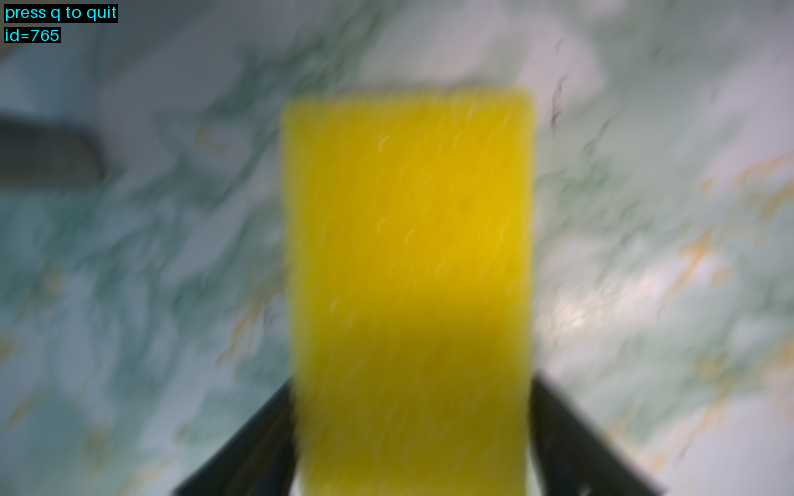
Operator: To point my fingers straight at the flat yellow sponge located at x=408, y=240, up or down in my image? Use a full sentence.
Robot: To line up on the flat yellow sponge located at x=408, y=240, the camera view shows the gripper should go up.
